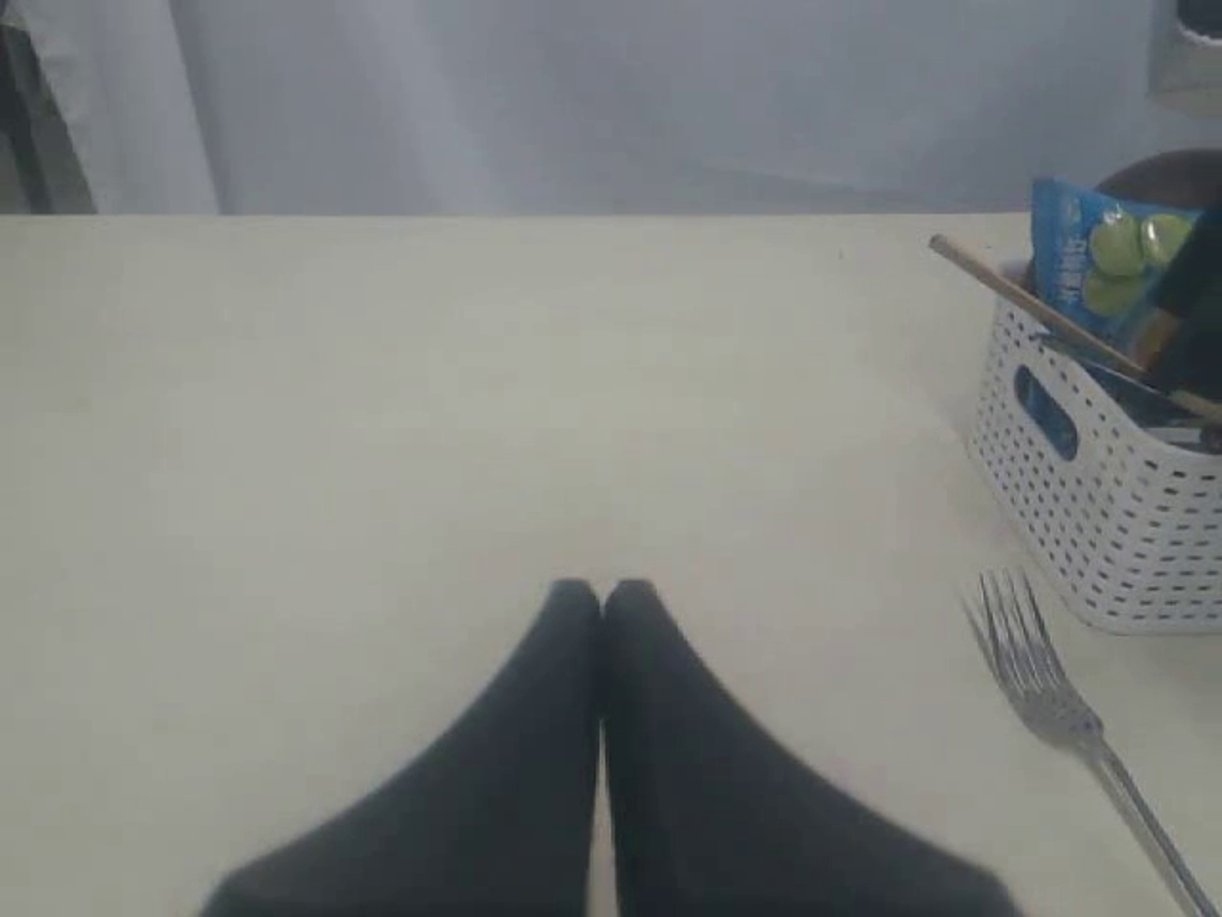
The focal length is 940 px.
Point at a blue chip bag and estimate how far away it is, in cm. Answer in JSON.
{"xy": [1100, 247], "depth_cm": 37.7}
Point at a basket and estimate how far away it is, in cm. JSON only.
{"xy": [1117, 514], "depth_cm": 33.5}
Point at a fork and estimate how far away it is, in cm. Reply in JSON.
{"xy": [1007, 621], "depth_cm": 36.5}
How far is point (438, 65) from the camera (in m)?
0.723
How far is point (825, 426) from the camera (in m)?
0.471
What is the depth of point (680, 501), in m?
0.418
